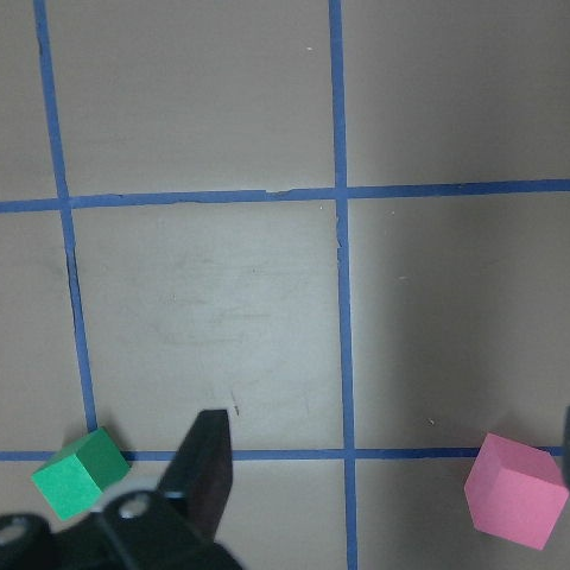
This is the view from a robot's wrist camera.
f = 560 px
Held up as a printed transparency and seen from its printed side, which side of the green cube at 76,475 would the pink cube at 517,493 be on, right or left?
(1) right
(2) left
(1) right
A hand reaching in from which edge of the photo is less likely to knock the green cube at 76,475, right or left?
(1) right
(2) left
(1) right
Which way should a virtual pan shift the view, left or right, so that the pink cube at 517,493 drifts toward the centre?
(1) left
(2) right
(2) right
